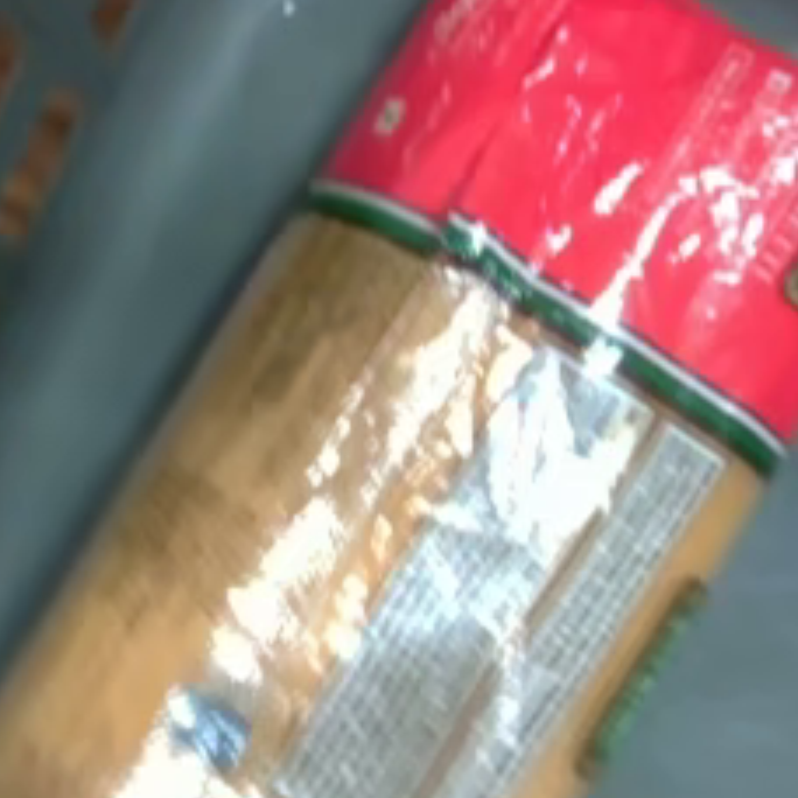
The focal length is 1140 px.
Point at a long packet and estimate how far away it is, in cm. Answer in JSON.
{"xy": [264, 789], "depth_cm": 16.5}
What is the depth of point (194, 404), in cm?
18.3
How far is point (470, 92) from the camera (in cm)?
17.1
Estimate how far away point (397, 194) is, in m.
0.172
